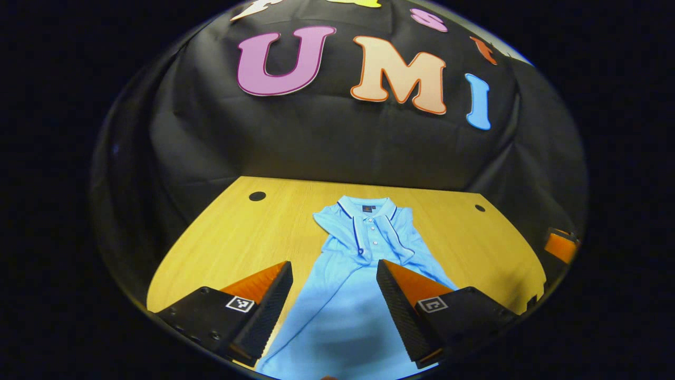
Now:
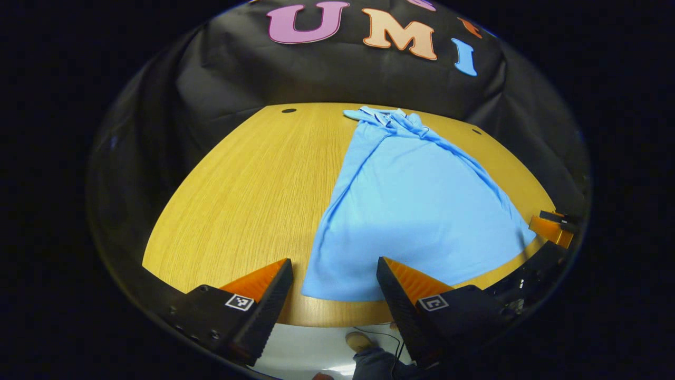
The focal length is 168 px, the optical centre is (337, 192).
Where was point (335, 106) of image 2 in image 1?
[312, 190]
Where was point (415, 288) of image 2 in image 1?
on the gripper
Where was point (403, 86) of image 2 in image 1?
[400, 159]
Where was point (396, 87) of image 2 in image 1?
[391, 160]
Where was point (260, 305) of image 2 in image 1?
on the gripper
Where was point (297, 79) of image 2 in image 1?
[269, 150]
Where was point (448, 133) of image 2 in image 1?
[447, 231]
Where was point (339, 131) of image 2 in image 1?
[296, 257]
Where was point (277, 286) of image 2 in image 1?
on the gripper
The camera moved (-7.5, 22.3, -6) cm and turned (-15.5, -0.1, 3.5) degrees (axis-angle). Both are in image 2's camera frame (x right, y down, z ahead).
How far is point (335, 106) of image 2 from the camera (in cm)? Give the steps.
In image 1: (312, 190)
Lens distortion: too large to triangulate
Depth ≈ 55.7 cm
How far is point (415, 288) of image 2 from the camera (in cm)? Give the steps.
In image 1: it moves with the camera, so can't triangulate
Depth ≈ 8.5 cm
